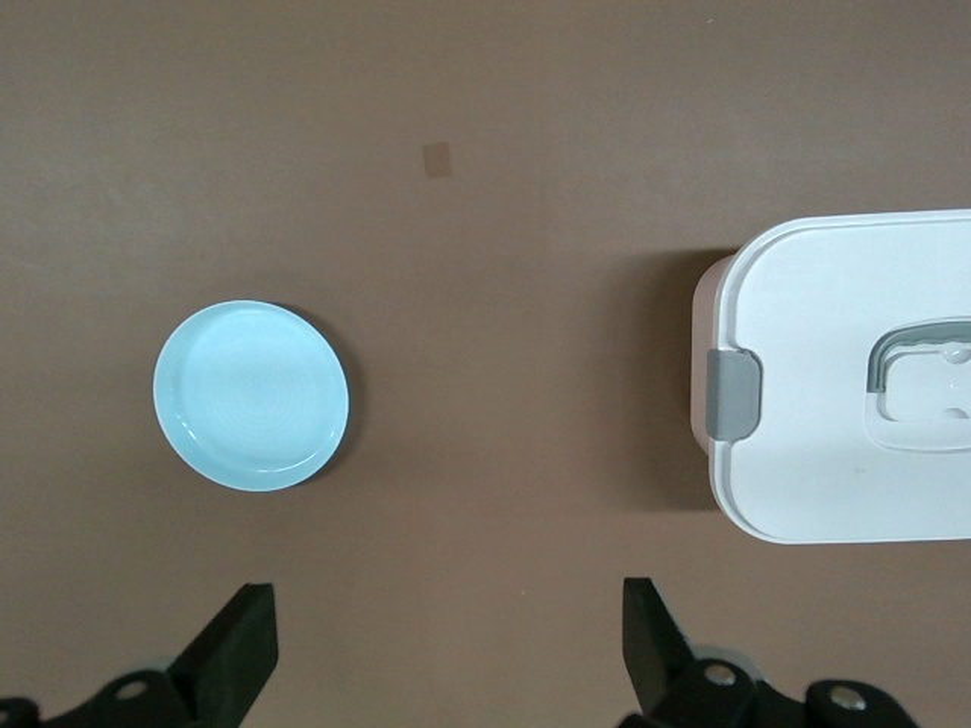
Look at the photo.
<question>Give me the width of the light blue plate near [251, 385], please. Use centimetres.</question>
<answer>18.5</answer>
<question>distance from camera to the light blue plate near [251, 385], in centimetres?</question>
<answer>56.5</answer>
